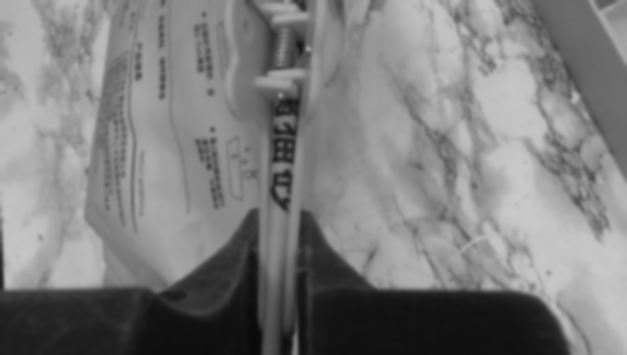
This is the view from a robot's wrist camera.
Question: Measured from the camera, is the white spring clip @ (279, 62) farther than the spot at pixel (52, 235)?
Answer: no

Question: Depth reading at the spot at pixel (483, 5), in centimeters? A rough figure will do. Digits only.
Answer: 29

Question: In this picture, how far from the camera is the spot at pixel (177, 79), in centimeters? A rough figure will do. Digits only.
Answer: 17

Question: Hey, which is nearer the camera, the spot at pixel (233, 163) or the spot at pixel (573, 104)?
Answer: spot at pixel (233, 163)

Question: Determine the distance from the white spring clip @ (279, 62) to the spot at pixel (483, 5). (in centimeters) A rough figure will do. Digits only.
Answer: 24

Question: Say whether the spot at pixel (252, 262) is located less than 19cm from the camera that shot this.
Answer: yes

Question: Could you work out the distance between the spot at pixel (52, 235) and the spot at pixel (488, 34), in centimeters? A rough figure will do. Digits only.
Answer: 33

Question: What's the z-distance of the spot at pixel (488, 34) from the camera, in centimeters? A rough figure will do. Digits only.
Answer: 28

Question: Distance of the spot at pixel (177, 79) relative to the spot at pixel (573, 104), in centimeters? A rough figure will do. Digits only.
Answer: 25

